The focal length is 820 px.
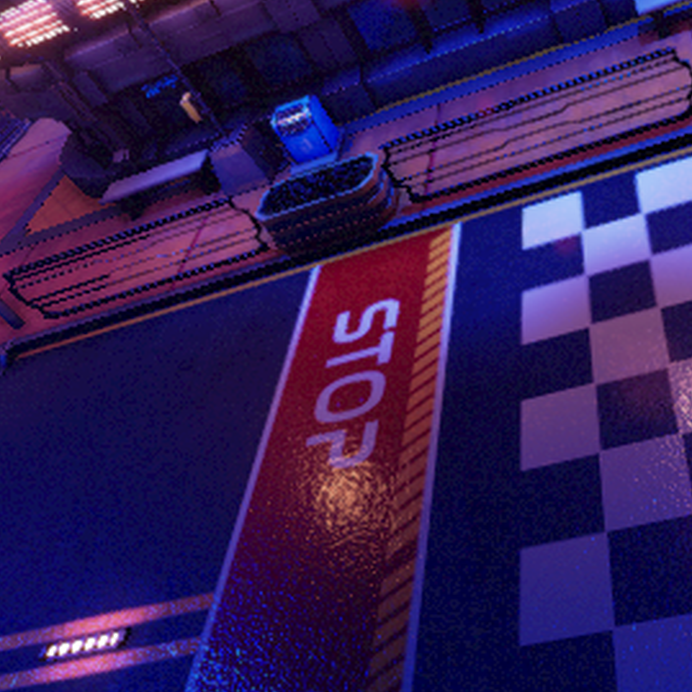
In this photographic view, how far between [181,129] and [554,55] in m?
8.51

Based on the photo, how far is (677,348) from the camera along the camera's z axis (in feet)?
30.3

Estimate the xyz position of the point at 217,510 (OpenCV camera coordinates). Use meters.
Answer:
(-1.48, 1.93, 11.69)

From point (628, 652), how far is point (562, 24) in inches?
433

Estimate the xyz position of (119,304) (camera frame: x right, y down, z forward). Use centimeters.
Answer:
(-395, -93, 1632)

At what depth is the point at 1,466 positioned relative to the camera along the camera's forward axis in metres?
15.0

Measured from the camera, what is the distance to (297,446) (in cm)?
1167

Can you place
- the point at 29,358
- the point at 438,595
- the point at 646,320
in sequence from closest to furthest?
the point at 438,595, the point at 646,320, the point at 29,358

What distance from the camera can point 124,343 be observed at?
15690mm

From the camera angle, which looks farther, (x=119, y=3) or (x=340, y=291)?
(x=119, y=3)

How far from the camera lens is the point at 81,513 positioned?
1314 centimetres

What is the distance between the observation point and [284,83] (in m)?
17.4

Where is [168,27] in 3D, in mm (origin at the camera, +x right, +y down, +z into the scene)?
(-3421, -6239, 16097)

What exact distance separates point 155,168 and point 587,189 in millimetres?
9806

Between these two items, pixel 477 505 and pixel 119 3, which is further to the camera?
pixel 119 3

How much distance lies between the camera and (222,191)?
57.3ft

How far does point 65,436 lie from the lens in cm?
1467

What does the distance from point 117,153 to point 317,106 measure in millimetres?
5037

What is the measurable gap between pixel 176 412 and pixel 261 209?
3463 millimetres

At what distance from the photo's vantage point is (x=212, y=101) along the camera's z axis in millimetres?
17868

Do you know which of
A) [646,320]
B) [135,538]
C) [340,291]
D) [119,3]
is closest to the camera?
[646,320]

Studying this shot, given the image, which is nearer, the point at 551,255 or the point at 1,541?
the point at 551,255

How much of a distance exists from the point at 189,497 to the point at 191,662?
2308 mm
